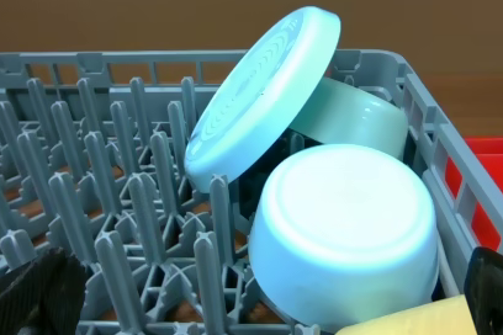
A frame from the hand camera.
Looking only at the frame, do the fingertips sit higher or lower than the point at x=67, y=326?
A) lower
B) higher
B
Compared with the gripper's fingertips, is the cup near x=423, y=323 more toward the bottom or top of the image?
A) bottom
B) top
A
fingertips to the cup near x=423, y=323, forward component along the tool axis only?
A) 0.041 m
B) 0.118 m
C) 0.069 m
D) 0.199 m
A
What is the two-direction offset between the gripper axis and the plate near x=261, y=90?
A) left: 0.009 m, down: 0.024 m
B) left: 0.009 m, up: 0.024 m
A
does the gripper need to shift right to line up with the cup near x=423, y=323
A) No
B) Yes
B
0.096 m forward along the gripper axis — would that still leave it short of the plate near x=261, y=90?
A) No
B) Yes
B
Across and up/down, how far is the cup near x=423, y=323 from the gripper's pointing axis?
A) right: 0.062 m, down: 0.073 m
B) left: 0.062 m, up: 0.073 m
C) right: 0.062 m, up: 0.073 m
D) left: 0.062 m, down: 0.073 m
A
